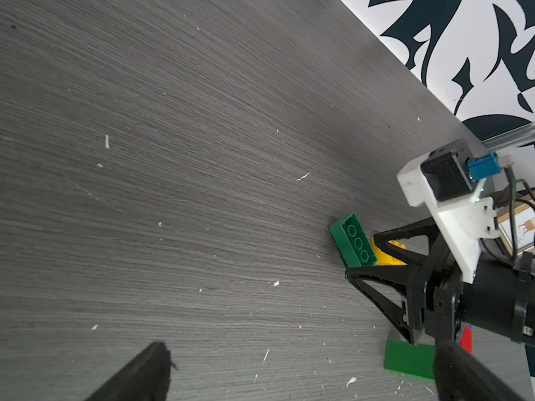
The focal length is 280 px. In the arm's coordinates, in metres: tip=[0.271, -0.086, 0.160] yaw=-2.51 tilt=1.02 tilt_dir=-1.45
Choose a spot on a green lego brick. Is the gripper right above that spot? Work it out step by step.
Green lego brick: pixel (346, 231)
Going straight down, the gripper lands at: (173, 337)
Gap right in the image ≈ 0.168 m
Gap up in the image ≈ 0.098 m
Image right, in the arm's axes = (cos(yaw), sin(yaw)) = (cos(-2.51), sin(-2.51)) = (-0.807, -0.590)
Image up, in the arm's axes = (-sin(yaw), cos(yaw)) = (0.590, -0.807)
Move = gap right × image right + gap up × image up = 0.168 × (-0.807, -0.590) + 0.098 × (0.590, -0.807) = (-0.078, -0.178) m
New position = tip + move = (0.271, -0.086) + (-0.078, -0.178) = (0.193, -0.264) m
Length of the move = √((-0.078)² + (-0.178)²) = 0.194 m
Lined up (within 0.02 m)? 0.194 ≥ 0.02, so no
